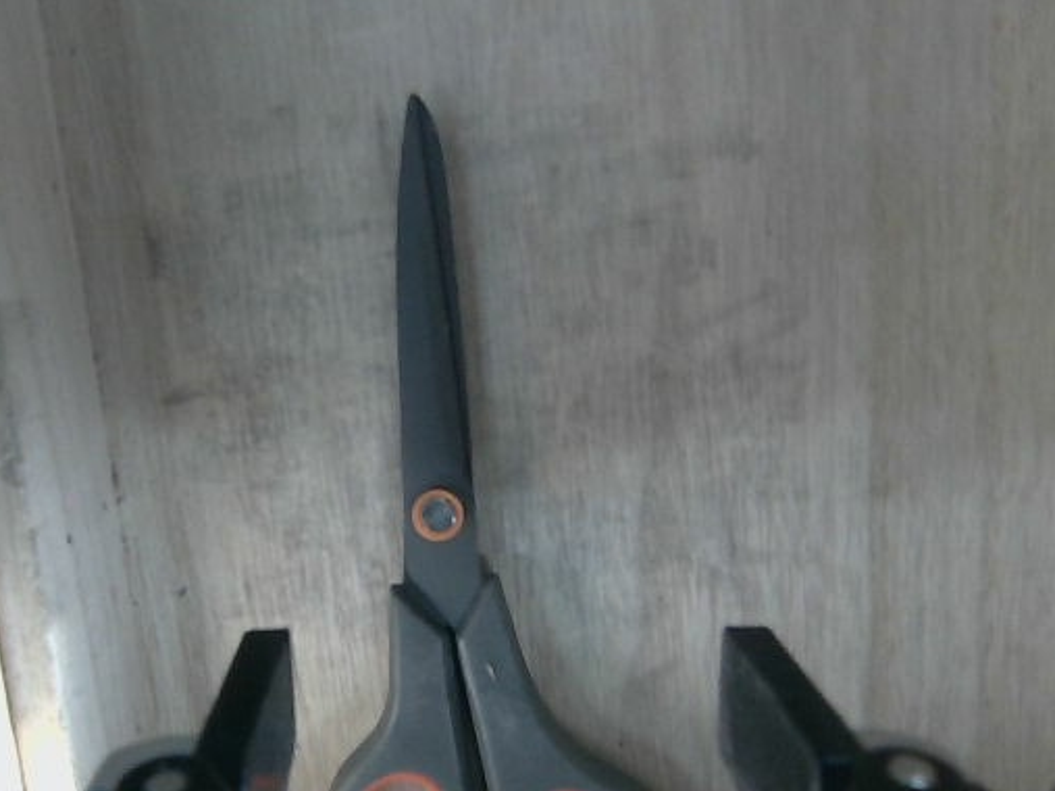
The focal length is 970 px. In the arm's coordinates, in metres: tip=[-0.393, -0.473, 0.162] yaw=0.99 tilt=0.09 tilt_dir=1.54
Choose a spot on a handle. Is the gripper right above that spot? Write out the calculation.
Handle: at (419, 748)
Where the gripper would land: (487, 588)
Offset right in the image ~ -0.014 m
Offset up in the image ~ -0.034 m
Image right, in the arm's axes = (cos(yaw), sin(yaw)) = (cos(0.99), sin(0.99)) = (0.549, 0.836)
Image up, in the arm's axes = (-sin(yaw), cos(yaw)) = (-0.836, 0.549)
Move = offset right * image right + offset up * image up = -0.014 * (0.549, 0.836) + (-0.034) * (-0.836, 0.549) = (0.021, -0.030) m
Goal = tip + move = (-0.393, -0.473) + (0.021, -0.030) = (-0.372, -0.503) m
Distance to move = sqrt(0.021**2 + (-0.030)**2) = 0.037 m
Lined up (within 0.02 m)? 0.037 >= 0.02, so no
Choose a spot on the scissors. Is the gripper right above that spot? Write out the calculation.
Scissors: at (467, 733)
Where the gripper would land: (487, 588)
Offset right in the image ~ -0.004 m
Offset up in the image ~ -0.031 m
Image right, in the arm's axes = (cos(yaw), sin(yaw)) = (cos(0.99), sin(0.99)) = (0.549, 0.836)
Image up, in the arm's axes = (-sin(yaw), cos(yaw)) = (-0.836, 0.549)
Move = offset right * image right + offset up * image up = -0.004 * (0.549, 0.836) + (-0.031) * (-0.836, 0.549) = (0.024, -0.020) m
Goal = tip + move = (-0.393, -0.473) + (0.024, -0.020) = (-0.369, -0.493) m
Distance to move = sqrt(0.024**2 + (-0.020)**2) = 0.031 m
Lined up (within 0.02 m)? 0.031 >= 0.02, so no
